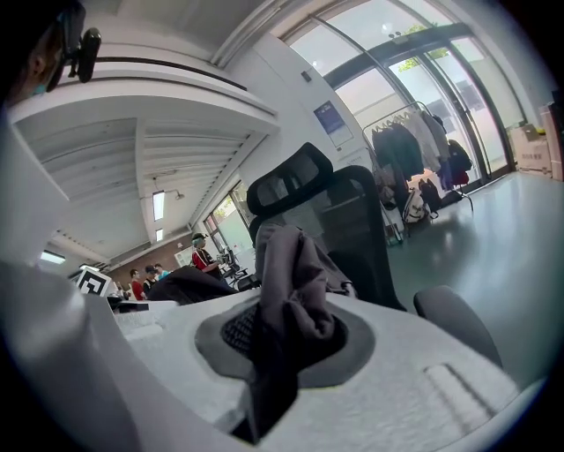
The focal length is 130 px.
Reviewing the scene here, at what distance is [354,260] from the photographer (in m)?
0.39

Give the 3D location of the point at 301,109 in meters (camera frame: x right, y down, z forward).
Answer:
(0.256, -1.730, 1.742)

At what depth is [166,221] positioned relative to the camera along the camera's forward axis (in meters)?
3.36

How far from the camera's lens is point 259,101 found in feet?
5.27

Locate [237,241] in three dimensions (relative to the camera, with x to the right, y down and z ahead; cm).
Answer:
(-144.7, 63.9, 387.5)

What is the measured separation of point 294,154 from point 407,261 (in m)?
1.56

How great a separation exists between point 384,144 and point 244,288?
2.96 metres

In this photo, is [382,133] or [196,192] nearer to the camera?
[382,133]

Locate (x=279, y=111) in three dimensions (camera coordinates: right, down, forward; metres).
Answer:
(-0.098, -1.859, 1.922)

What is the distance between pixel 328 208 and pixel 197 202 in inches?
176.73

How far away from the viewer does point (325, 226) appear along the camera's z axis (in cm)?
43.6

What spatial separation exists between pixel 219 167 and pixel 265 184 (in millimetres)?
2835

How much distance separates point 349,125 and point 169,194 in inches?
144.46

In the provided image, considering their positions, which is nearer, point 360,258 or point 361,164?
point 360,258

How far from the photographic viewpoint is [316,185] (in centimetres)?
43.3

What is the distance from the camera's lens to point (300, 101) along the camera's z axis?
1.71 meters

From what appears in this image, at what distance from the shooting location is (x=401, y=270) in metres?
1.06

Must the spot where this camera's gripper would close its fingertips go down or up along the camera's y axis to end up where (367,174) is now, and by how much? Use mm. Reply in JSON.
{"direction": "up", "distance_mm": 189}

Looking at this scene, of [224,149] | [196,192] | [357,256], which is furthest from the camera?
[196,192]

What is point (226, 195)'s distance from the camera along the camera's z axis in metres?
3.69

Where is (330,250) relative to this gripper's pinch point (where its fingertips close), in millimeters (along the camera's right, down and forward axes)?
(159, 48, 323)

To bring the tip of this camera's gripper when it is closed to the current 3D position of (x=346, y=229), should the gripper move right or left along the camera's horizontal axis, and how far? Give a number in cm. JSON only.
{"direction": "right", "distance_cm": 20.0}

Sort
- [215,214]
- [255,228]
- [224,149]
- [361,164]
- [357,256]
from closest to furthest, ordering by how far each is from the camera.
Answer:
1. [357,256]
2. [255,228]
3. [361,164]
4. [224,149]
5. [215,214]

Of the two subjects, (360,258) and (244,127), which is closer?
(360,258)

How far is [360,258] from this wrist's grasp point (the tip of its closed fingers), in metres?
0.37

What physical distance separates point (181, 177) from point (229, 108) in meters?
1.79

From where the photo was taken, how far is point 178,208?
330.0 centimetres
